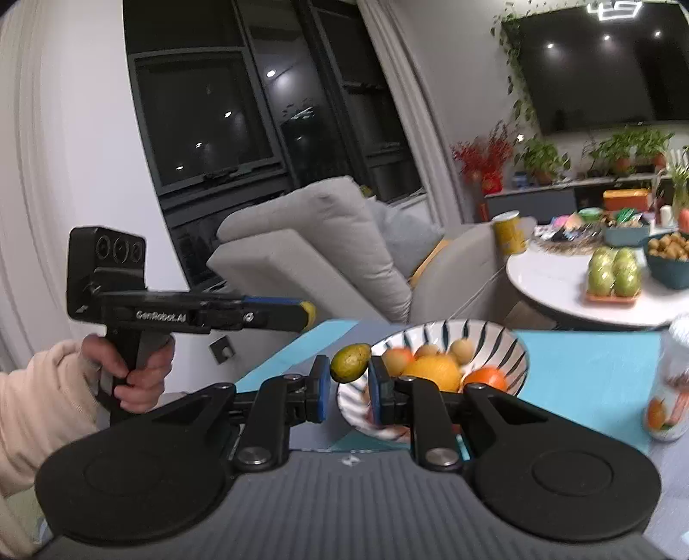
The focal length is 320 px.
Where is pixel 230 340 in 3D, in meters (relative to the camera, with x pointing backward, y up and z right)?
(-1.197, -0.213, -0.465)

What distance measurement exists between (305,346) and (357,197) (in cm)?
33.2

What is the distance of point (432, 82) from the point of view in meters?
2.162

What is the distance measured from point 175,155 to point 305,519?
1.405 metres

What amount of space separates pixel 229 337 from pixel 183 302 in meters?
1.102

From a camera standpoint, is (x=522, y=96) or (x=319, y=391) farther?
(x=522, y=96)

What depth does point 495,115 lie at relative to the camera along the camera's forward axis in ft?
6.617

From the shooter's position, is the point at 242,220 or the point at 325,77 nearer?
the point at 242,220

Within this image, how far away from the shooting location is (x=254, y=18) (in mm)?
1348

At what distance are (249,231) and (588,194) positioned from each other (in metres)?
2.165

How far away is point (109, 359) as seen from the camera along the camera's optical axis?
0.194 metres

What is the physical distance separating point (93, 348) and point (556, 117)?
261.9cm

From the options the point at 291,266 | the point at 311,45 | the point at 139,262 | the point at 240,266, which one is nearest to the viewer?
the point at 139,262

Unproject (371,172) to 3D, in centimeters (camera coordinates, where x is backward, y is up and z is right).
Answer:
(-203.9, 75.6, 15.8)

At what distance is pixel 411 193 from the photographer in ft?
7.944

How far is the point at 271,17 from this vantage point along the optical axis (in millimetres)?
1445

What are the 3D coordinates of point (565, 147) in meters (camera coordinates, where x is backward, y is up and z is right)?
(-1.776, 1.015, 1.587)

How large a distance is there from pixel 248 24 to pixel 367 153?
1.161m

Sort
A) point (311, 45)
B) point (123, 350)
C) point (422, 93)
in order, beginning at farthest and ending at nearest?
point (422, 93), point (311, 45), point (123, 350)

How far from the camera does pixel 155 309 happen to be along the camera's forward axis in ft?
0.559

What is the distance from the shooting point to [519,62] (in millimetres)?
1676

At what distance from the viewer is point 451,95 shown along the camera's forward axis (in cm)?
215.5

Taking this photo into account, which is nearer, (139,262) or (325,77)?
(139,262)
